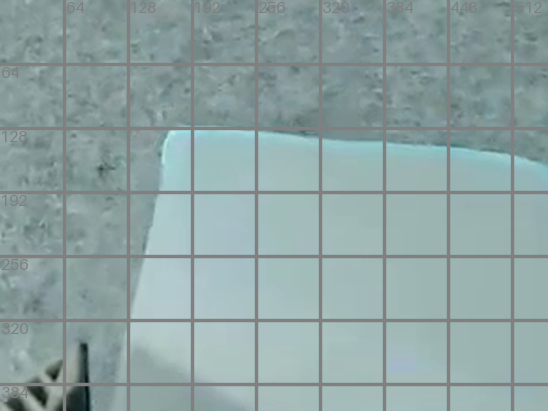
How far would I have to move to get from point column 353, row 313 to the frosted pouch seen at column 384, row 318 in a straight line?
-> 0.8 cm.
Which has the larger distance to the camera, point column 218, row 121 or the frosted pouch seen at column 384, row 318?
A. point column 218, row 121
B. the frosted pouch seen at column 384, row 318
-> A. point column 218, row 121
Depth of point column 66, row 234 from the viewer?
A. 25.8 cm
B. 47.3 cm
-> A. 25.8 cm
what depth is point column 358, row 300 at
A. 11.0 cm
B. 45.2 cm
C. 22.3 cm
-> C. 22.3 cm
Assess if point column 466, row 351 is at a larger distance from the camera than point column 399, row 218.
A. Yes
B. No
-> B. No
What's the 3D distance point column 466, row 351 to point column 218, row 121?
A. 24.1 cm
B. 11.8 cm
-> B. 11.8 cm
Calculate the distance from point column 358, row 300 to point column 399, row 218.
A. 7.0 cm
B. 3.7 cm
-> B. 3.7 cm
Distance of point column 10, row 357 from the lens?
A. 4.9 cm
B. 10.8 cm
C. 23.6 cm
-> C. 23.6 cm
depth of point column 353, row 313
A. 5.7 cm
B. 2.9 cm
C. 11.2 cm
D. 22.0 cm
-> D. 22.0 cm
